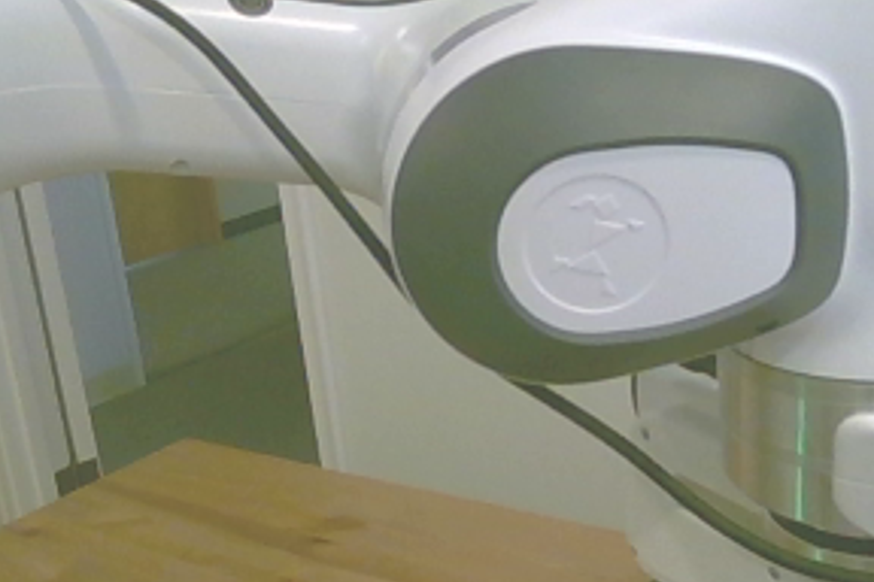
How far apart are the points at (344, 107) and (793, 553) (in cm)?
20.2
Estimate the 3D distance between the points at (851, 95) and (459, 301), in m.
0.103
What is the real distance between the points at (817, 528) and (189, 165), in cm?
22.3
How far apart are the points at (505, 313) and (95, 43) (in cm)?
16.5
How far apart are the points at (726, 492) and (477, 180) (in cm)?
17.8
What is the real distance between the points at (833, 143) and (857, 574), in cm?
14.6
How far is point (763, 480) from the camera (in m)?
0.334
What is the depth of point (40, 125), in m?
0.360
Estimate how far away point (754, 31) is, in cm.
27.5
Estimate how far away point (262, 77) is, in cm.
38.1
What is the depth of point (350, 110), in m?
0.388
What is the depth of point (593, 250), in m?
0.274
